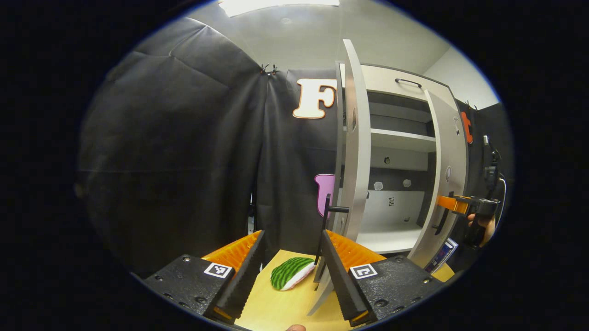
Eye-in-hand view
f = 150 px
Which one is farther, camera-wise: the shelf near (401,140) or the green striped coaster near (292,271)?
The green striped coaster
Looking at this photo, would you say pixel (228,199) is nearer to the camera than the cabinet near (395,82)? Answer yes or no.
No
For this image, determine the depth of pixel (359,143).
15.4 cm
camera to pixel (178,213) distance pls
34.0 cm
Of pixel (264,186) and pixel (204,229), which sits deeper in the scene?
Pixel (264,186)
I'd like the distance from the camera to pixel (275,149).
78.4 cm
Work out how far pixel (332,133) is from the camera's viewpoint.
68.5 cm
